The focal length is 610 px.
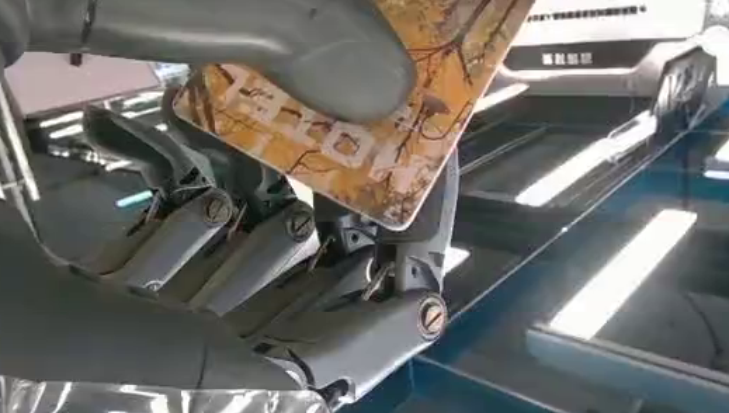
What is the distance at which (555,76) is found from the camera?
9.470 m

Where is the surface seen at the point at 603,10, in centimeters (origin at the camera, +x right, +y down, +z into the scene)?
(349.8, -287.2, 858.7)

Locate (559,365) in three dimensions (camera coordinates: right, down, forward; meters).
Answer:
(0.870, 0.707, 2.683)

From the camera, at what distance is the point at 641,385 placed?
94.89 inches

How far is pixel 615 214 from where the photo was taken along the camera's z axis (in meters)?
4.083

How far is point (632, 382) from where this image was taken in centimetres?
243.6

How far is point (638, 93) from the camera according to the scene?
8.708 meters

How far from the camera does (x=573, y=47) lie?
910.2 cm

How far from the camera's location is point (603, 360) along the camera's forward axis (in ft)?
8.222

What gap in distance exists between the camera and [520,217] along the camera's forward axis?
4566mm

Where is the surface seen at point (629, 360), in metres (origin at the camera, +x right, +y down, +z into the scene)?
(1.077, 0.623, 2.425)

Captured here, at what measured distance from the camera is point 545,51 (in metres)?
9.406
